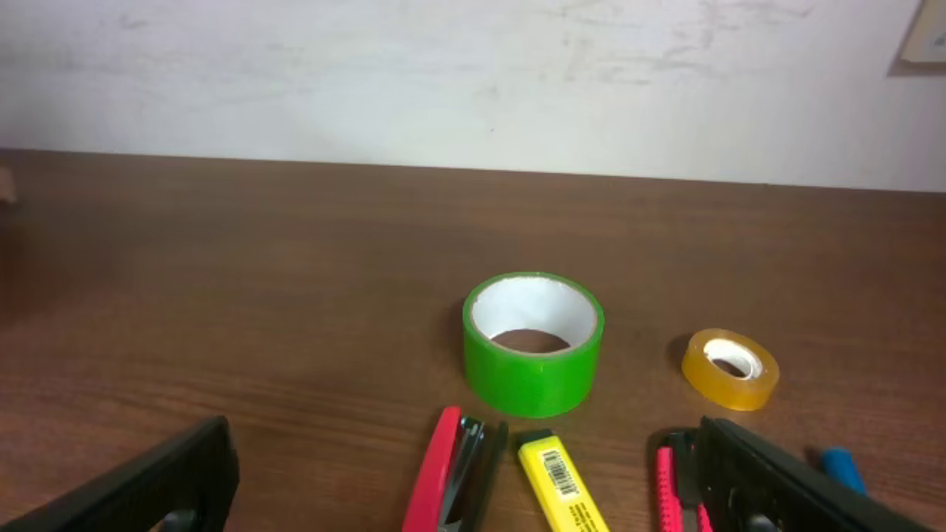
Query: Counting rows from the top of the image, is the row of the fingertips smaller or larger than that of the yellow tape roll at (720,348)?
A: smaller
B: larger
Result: B
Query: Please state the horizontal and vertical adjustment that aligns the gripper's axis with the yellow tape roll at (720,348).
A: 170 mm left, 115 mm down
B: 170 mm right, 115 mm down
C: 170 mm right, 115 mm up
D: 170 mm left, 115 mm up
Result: B
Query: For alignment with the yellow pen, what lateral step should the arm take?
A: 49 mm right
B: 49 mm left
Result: A
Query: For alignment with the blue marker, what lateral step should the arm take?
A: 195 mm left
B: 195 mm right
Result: B
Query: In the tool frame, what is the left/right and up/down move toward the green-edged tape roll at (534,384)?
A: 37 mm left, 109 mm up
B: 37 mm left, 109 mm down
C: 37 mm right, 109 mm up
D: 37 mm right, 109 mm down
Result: D
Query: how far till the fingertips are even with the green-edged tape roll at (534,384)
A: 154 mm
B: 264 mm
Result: A
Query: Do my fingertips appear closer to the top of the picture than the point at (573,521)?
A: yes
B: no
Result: A
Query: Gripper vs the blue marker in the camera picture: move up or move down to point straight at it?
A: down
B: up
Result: A
